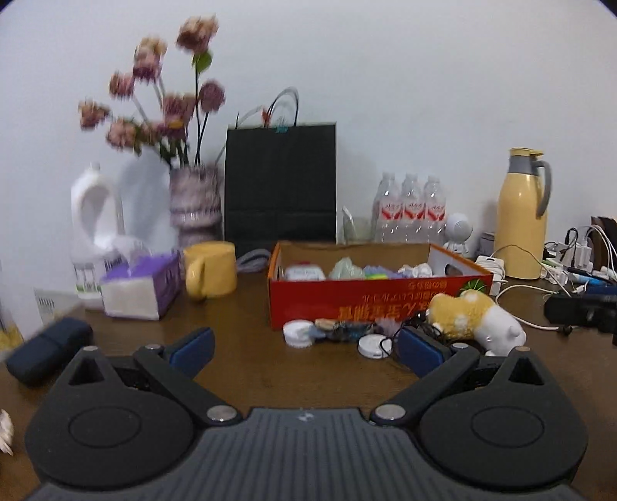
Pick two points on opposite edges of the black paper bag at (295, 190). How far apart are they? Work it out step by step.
Physical span: about 24.9 cm
Endpoints: (225, 190), (335, 190)
Apparent span = 335 - 225 = 110 px
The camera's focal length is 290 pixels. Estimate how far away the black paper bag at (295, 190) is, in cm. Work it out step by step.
Depth = focal length * physical span / apparent span = 290 * 24.9 / 110 = 65.6 cm
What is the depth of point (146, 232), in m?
0.77
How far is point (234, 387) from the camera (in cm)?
25.6
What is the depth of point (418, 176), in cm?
71.4
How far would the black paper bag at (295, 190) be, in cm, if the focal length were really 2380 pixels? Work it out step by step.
Depth = focal length * physical span / apparent span = 2380 * 24.9 / 110 = 538.7 cm
